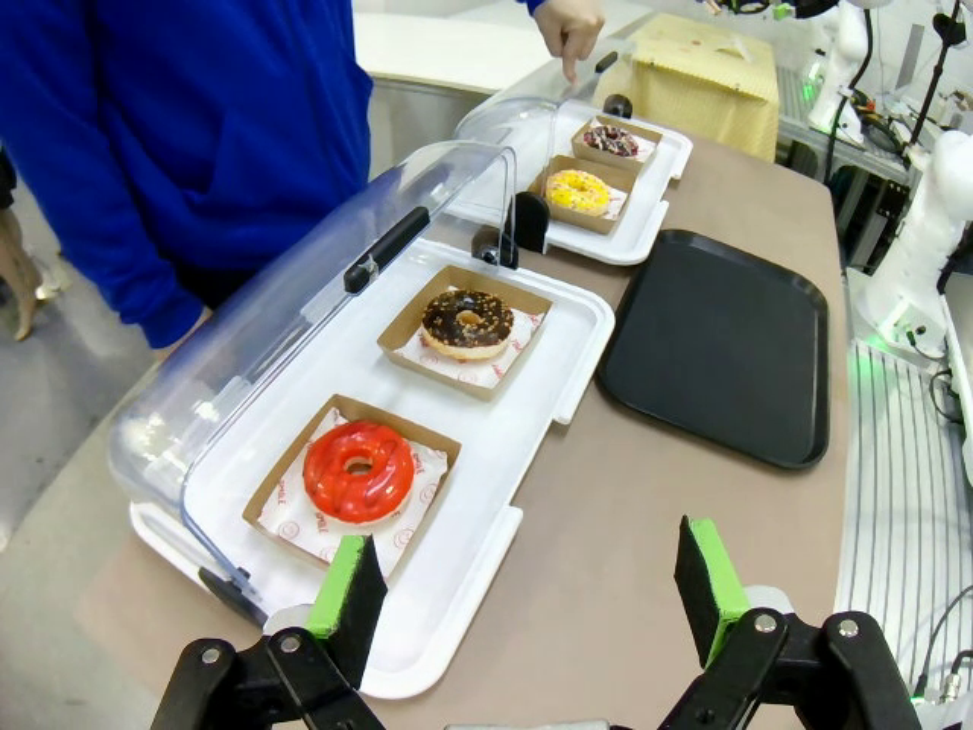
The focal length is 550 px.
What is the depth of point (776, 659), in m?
0.081
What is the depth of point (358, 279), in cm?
33.7
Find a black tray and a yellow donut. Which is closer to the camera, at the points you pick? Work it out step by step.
Black tray: pixel (718, 349), depth: about 59.4 cm
Yellow donut: pixel (579, 190), depth: about 74.6 cm
Compare the depths: 59.4 < 74.6
Closer: black tray
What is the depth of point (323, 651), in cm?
9.1
